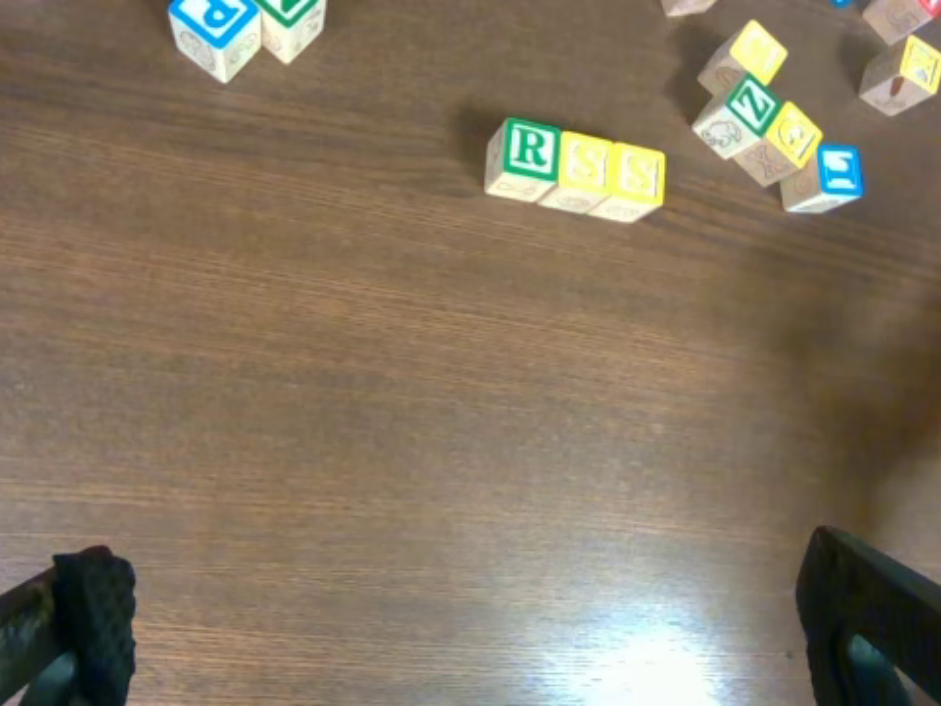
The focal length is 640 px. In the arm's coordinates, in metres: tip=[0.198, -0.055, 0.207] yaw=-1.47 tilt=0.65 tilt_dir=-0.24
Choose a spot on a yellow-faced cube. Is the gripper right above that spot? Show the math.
Yellow-faced cube: pixel (634, 165)
Where the gripper would land: (327, 488)
Error right in the picture ≈ 0.152 m
Error up in the picture ≈ 0.170 m
Picture right, in the arm's axes = (cos(yaw), sin(yaw)) = (cos(-1.47), sin(-1.47)) = (0.101, -0.995)
Picture up, in the arm's axes = (-sin(yaw), cos(yaw)) = (0.995, 0.101)
Move = error right × picture right + error up × picture up = 0.152 × (0.101, -0.995) + 0.170 × (0.995, 0.101) = (0.185, -0.134) m
Target = tip + move = (0.198, -0.055) + (0.185, -0.134) = (0.383, -0.189) m
Distance to move = √(0.185² + (-0.134)²) = 0.228 m
Lined up (within 0.02 m)? 0.228 ≥ 0.02, so no
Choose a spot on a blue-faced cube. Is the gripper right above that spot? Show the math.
Blue-faced cube: pixel (212, 48)
Where the gripper would land: (327, 488)
Error right in the picture ≈ -0.062 m
Error up in the picture ≈ 0.199 m
Picture right, in the arm's axes = (cos(yaw), sin(yaw)) = (cos(-1.47), sin(-1.47)) = (0.101, -0.995)
Picture up, in the arm's axes = (-sin(yaw), cos(yaw)) = (0.995, 0.101)
Move = error right × picture right + error up × picture up = -0.062 × (0.101, -0.995) + 0.199 × (0.995, 0.101) = (0.192, 0.082) m
Target = tip + move = (0.198, -0.055) + (0.192, 0.082) = (0.390, 0.027) m
Distance to move = √(0.192² + 0.082²) = 0.209 m
Lined up (within 0.02 m)? 0.209 ≥ 0.02, so no
